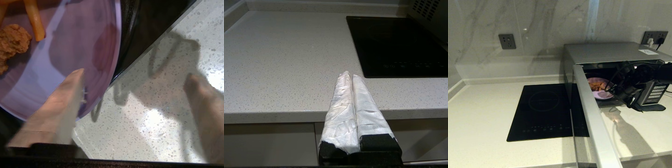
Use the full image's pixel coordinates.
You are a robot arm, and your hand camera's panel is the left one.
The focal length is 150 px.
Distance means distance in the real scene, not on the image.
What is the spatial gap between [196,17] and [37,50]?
169 millimetres

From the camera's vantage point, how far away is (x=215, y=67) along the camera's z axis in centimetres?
14.6

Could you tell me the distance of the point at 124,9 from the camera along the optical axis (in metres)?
0.13

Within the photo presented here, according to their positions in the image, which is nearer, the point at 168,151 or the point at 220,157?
the point at 220,157

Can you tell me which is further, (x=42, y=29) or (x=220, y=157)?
(x=42, y=29)

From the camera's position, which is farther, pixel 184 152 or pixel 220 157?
pixel 184 152

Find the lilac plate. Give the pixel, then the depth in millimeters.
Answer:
(73,40), 153 millimeters

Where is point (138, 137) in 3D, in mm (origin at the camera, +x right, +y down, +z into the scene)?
(36, 74, 207)

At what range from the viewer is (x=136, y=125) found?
203 millimetres

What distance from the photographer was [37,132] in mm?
73

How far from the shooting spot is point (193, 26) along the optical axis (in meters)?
0.14

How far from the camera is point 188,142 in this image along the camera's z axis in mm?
179

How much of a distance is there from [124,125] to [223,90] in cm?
12.6

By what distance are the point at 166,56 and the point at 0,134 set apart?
25.3cm

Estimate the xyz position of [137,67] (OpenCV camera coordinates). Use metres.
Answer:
(0.029, -0.020, 0.178)

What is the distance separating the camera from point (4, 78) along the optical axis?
7.51 inches

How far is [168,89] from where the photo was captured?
0.17m

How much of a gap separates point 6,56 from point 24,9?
0.178 ft
